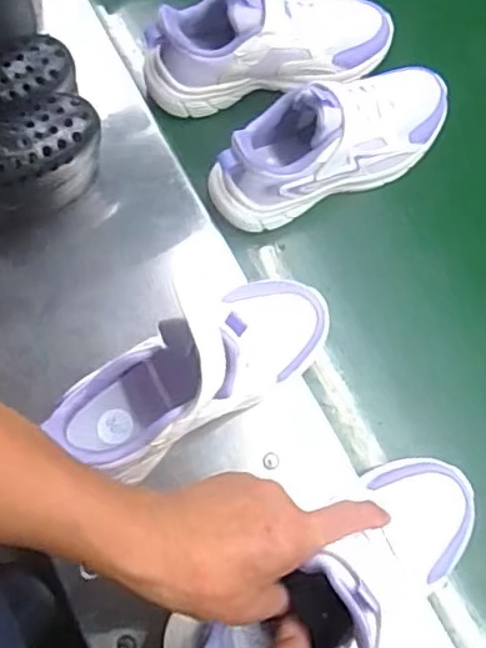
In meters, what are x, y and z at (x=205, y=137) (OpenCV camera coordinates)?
(-0.038, -0.191, 0.694)

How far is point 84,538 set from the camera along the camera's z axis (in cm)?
36.8

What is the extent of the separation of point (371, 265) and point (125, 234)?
0.23 m

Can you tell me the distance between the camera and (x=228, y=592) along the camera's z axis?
1.345ft

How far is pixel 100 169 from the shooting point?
24.78 inches

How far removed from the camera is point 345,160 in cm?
60.1

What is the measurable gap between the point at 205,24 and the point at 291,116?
120 mm

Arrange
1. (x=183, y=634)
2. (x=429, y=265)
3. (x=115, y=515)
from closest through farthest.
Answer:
1. (x=115, y=515)
2. (x=183, y=634)
3. (x=429, y=265)

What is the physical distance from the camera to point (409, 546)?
1.710 ft

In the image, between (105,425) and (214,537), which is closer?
(214,537)

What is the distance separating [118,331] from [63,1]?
355 millimetres

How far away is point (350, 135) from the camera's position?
58.4 cm

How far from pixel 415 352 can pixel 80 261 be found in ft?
1.02

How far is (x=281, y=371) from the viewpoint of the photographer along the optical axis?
552 mm

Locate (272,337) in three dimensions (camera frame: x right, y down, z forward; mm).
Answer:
(24, 8, 551)

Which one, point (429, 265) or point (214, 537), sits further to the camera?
point (429, 265)

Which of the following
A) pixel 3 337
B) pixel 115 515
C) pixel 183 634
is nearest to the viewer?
pixel 115 515

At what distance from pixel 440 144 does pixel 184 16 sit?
0.902 feet

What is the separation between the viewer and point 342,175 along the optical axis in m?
0.62

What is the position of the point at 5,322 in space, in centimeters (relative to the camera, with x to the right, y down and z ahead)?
(-19.8, -0.4, 59.6)

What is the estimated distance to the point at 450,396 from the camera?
2.089ft

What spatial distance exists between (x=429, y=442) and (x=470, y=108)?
334 millimetres
